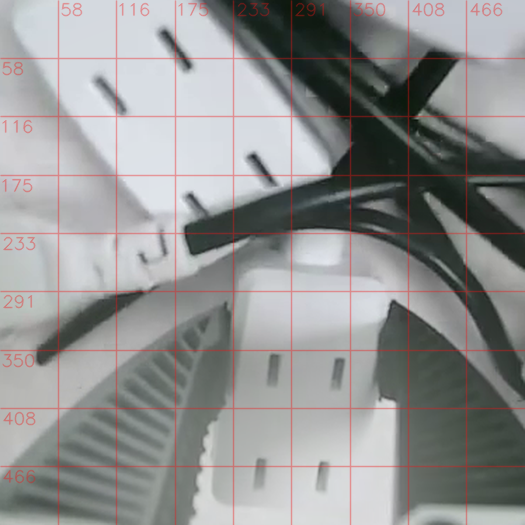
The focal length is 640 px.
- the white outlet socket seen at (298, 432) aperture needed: 28 mm
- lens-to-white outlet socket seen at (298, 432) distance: 123 mm
